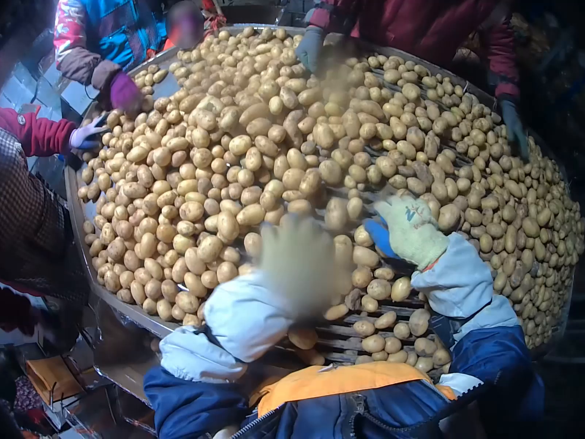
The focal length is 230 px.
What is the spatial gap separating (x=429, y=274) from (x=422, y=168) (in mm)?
303

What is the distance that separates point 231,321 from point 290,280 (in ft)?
0.515

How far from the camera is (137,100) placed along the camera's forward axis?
19.70 inches

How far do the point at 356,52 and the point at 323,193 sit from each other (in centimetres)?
55.3

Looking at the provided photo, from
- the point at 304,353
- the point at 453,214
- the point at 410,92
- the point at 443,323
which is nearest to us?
the point at 443,323

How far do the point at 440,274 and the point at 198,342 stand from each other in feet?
1.137

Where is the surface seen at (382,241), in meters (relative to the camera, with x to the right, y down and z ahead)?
(0.152, 0.037, 0.360)

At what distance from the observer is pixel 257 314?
0.906 feet

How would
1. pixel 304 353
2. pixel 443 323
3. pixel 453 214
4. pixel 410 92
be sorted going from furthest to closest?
pixel 410 92 > pixel 453 214 > pixel 304 353 > pixel 443 323

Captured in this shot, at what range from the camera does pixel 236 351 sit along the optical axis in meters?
0.261

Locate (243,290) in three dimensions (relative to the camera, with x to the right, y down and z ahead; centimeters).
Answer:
(-7.0, 10.1, 30.2)

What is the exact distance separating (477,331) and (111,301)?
29.01 inches

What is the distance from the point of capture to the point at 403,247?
1.042 feet

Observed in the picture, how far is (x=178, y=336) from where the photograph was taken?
10.25 inches

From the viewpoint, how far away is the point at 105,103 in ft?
1.805

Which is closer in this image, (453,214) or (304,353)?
(304,353)

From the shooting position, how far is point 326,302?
0.419 m

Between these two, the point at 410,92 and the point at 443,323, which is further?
the point at 410,92

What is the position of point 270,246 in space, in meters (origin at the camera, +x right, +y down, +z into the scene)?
(-0.040, 0.048, 0.398)

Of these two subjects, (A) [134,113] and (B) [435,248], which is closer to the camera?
(B) [435,248]

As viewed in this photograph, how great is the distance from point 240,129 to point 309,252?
0.315 m

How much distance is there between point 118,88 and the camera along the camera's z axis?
0.443m

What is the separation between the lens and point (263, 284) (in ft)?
1.049
